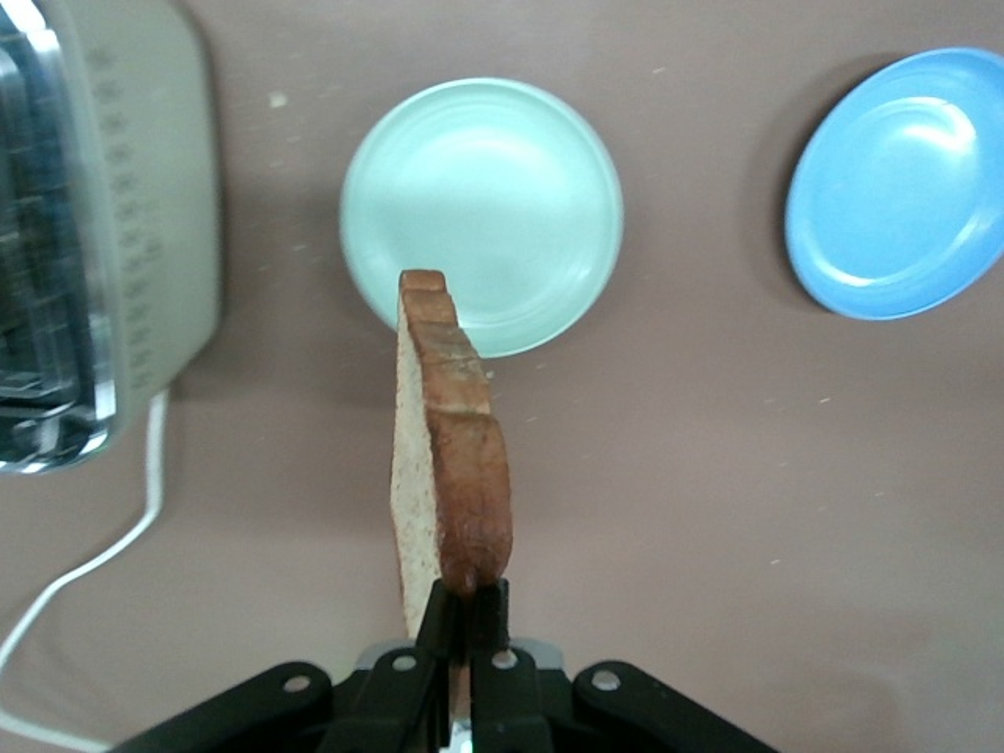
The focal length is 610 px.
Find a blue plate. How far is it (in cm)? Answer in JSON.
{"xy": [894, 223], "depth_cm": 48.1}
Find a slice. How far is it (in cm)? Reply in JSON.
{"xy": [451, 466], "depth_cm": 14.7}
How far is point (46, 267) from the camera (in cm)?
27.0
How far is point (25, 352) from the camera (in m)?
0.29
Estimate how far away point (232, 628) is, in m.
0.61
